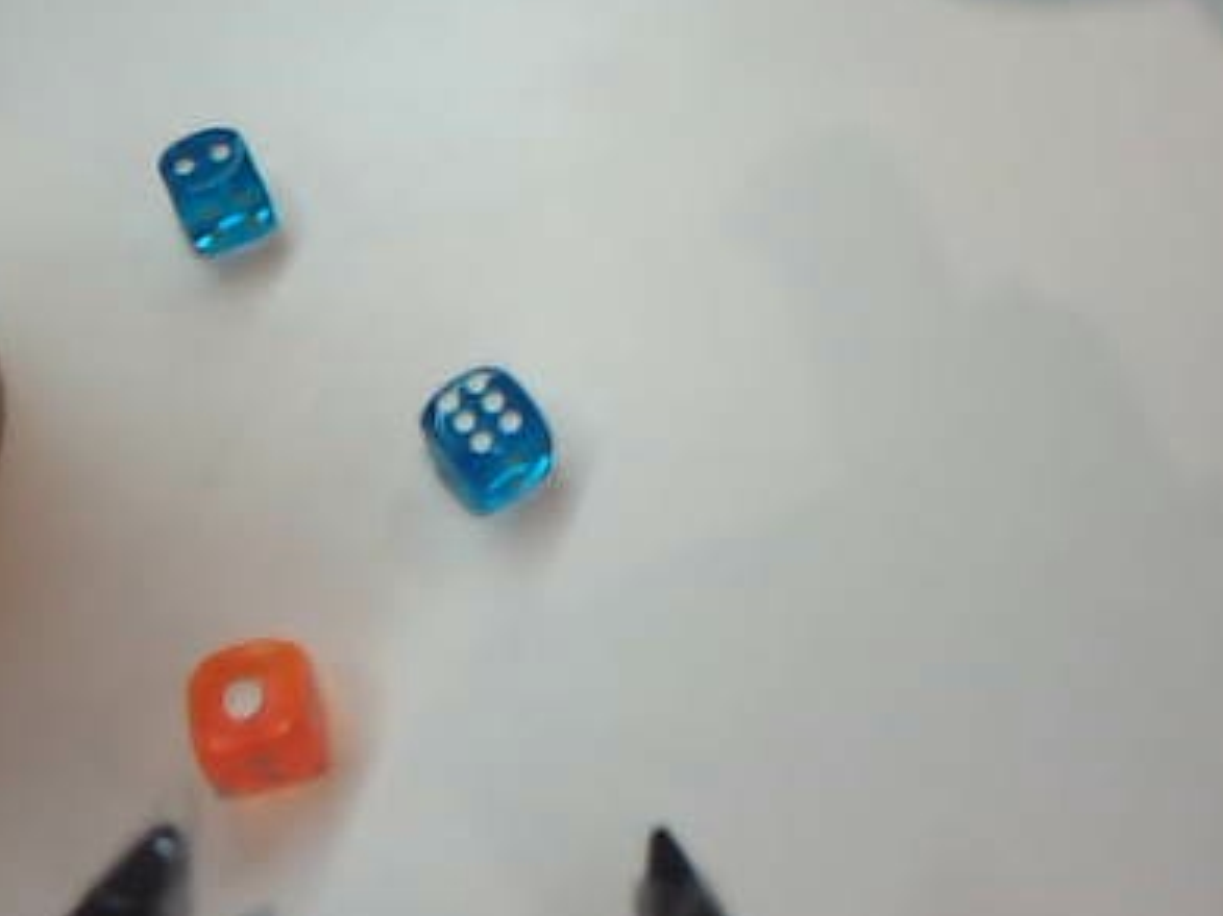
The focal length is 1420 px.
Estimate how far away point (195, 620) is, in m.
0.160
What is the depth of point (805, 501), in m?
0.161
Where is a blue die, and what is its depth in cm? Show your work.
Position in the image: (489, 436)
Edge pixels: (458, 378), (518, 498)
Apparent size = sqrt((518 - 458)^2 + (498 - 378)^2) = 134 px
Physical size: about 1.5 cm
Depth = focal length * physical size / apparent size = 1420 * 1.5 / 134 = 15.9 cm
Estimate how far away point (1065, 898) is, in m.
0.136
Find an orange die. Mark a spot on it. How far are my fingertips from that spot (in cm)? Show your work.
Where the fingertips would meet: pixel (407, 885), depth: about 9.5 cm
Orange die: pixel (251, 695), depth: about 14.2 cm
Ahead = object depth - fingertip depth = 14.2 - 9.5 = 4.7 cm
Right of the fingertips: about -2.0 cm
Down from the fingertips: about 0.0 cm
Distance = sqrt(ahead^2 + right^2 + down^2) = sqrt(4.7^2 + (-2.0)^2 + 0.0^2) = 5.1 cm
